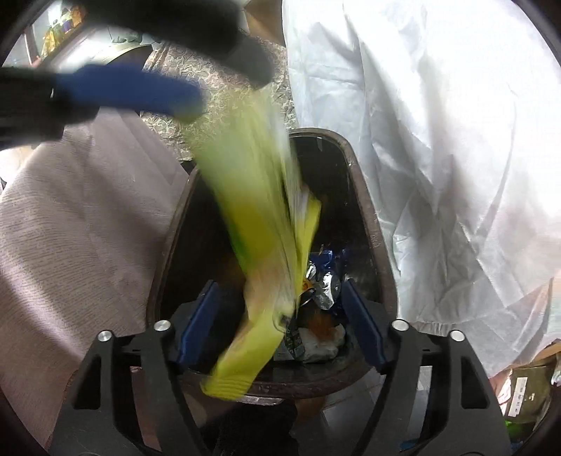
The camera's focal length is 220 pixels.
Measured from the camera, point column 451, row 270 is 176 mm away.
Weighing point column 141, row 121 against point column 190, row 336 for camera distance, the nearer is point column 190, row 336.
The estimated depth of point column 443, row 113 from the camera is 123 mm.
